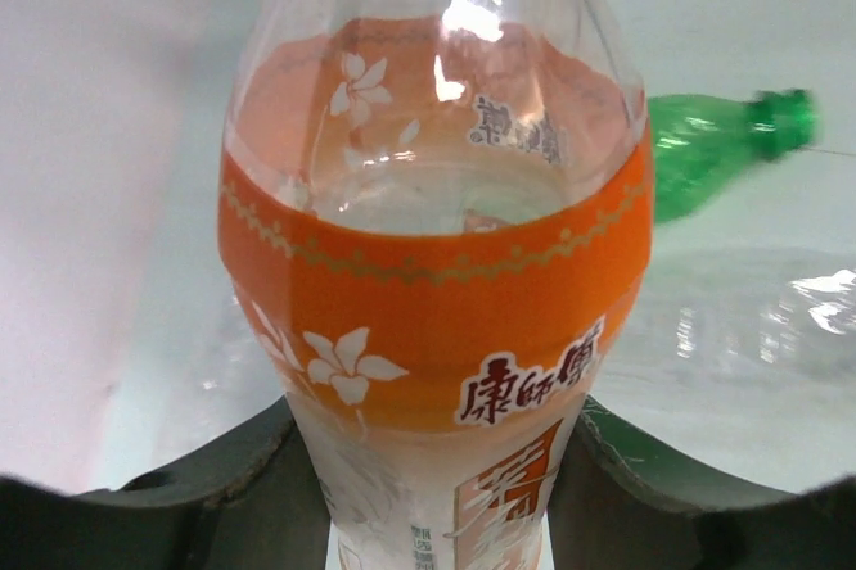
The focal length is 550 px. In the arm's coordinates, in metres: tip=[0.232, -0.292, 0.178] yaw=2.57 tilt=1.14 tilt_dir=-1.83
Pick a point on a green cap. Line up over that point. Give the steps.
Green cap: pixel (780, 109)
Spot straight below the gripper: (625, 385)
Gap right in the picture ≈ 0.083 m
Gap up in the picture ≈ 0.117 m
Picture right, in the arm's axes = (cos(yaw), sin(yaw)) = (cos(2.57), sin(2.57)) = (-0.841, 0.541)
Picture up, in the arm's axes = (-sin(yaw), cos(yaw)) = (-0.541, -0.841)
Move = gap right × picture right + gap up × picture up = 0.083 × (-0.841, 0.541) + 0.117 × (-0.541, -0.841) = (-0.133, -0.053) m
Goal = tip + move = (0.232, -0.292) + (-0.133, -0.053) = (0.099, -0.345) m
Length of the move = √((-0.133)² + (-0.053)²) = 0.143 m
Already lined up (within 0.02 m)? 0.143 ≥ 0.02, so no
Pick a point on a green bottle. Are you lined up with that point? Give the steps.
Green bottle: pixel (716, 134)
Spot straight below the gripper: (625, 385)
Gap right in the picture ≈ 0.057 m
Gap up in the picture ≈ 0.109 m
Picture right, in the arm's axes = (cos(yaw), sin(yaw)) = (cos(2.57), sin(2.57)) = (-0.841, 0.541)
Picture up, in the arm's axes = (-sin(yaw), cos(yaw)) = (-0.541, -0.841)
Move = gap right × picture right + gap up × picture up = 0.057 × (-0.841, 0.541) + 0.109 × (-0.541, -0.841) = (-0.107, -0.061) m
Goal = tip + move = (0.232, -0.292) + (-0.107, -0.061) = (0.125, -0.353) m
Length of the move = √((-0.107)² + (-0.061)²) = 0.123 m
Lined up (within 0.02 m)? 0.123 ≥ 0.02, so no
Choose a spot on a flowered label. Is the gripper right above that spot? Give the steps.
Flowered label: pixel (508, 388)
Spot straight below the gripper: (625, 385)
Gap right in the picture ≈ 0.053 m (as if seen from straight overhead; perspective puts the point's pixel left of the landing spot)
Gap up in the picture ≈ -0.004 m
Picture right, in the arm's axes = (cos(yaw), sin(yaw)) = (cos(2.57), sin(2.57)) = (-0.841, 0.541)
Picture up, in the arm's axes = (-sin(yaw), cos(yaw)) = (-0.541, -0.841)
Move = gap right × picture right + gap up × picture up = 0.053 × (-0.841, 0.541) + (-0.004) × (-0.541, -0.841) = (-0.042, 0.032) m
Goal = tip + move = (0.232, -0.292) + (-0.042, 0.032) = (0.190, -0.260) m
Length of the move = √((-0.042)² + 0.032²) = 0.053 m
Lined up (within 0.02 m)? 0.053 ≥ 0.02, so no
